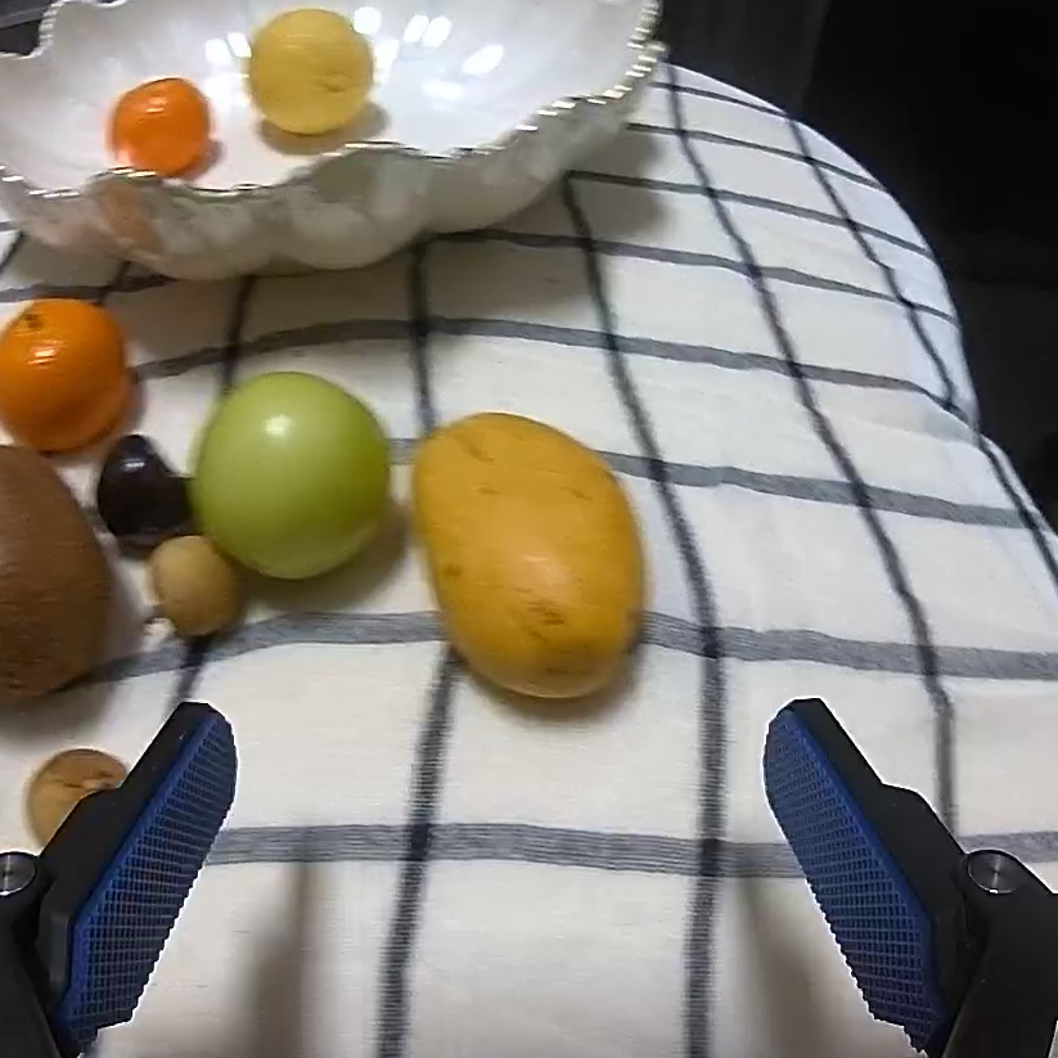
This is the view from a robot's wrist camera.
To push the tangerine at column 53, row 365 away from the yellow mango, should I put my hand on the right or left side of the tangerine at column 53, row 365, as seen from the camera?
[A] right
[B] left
[A]
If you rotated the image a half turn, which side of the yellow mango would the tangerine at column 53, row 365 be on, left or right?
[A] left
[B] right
[B]
